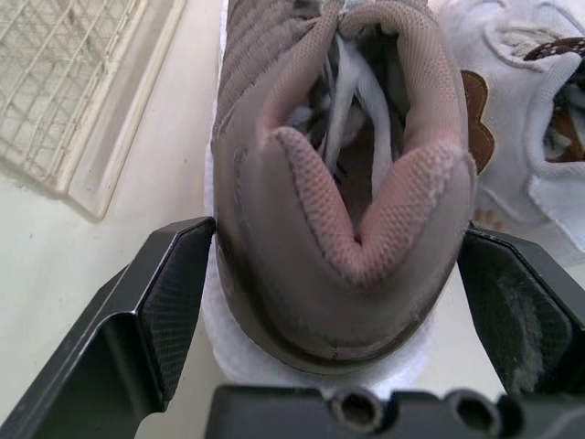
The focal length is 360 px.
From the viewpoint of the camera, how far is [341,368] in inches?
3.30

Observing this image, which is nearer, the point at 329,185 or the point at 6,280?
the point at 329,185

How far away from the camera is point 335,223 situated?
6.0 centimetres

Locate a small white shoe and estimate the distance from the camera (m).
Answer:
(539, 155), 0.109 m

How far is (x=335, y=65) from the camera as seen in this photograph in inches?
3.30

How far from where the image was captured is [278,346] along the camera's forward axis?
8.5cm

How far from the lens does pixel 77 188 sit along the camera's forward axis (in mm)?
176

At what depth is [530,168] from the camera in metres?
0.111

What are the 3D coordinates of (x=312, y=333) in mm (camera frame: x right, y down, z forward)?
(4, 25, 75)

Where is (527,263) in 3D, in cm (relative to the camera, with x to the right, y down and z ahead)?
(4.7, 0.9, 6.9)

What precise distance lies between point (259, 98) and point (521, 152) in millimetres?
88

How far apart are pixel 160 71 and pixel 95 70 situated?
1.50 inches

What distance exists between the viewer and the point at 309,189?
0.060 metres

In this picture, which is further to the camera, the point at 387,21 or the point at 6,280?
the point at 6,280

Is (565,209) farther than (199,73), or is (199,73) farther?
(199,73)

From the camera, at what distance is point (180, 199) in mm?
174

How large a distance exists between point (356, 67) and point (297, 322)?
0.193 feet

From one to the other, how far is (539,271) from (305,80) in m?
0.062
